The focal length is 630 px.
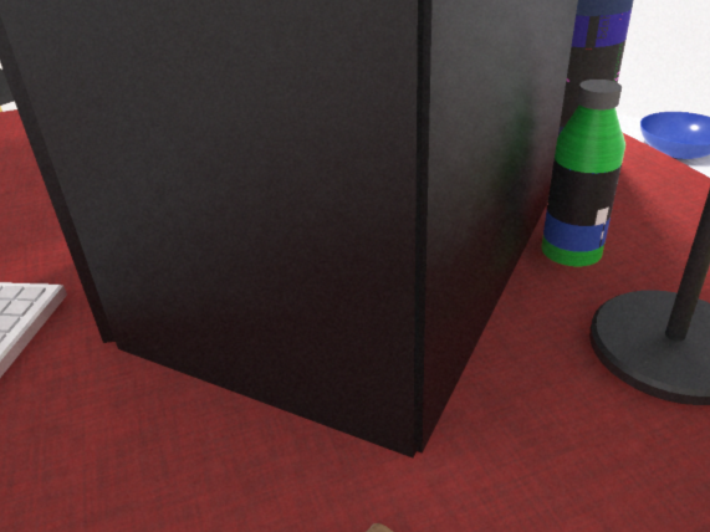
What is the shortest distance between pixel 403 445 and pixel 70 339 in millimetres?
276

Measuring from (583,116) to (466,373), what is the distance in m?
0.215

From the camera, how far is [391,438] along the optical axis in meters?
0.378

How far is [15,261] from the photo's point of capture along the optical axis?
580 millimetres

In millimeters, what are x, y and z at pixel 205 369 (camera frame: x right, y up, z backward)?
(-103, -72, -432)

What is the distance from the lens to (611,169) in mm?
483

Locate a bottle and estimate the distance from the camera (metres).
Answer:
(585, 177), 0.486 metres

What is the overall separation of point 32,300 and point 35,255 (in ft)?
0.331

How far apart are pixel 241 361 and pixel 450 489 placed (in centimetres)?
15.2

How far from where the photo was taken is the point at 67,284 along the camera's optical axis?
546 mm

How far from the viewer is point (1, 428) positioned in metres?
0.414

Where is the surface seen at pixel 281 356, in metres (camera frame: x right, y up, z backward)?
(-0.045, -0.055, -0.384)

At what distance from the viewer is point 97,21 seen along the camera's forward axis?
0.307m

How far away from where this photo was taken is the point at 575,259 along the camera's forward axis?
1.734 feet

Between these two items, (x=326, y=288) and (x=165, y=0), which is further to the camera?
(x=326, y=288)

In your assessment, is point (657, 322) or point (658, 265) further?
point (658, 265)

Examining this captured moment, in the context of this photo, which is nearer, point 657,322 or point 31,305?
point 657,322

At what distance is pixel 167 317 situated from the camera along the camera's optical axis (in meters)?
0.419
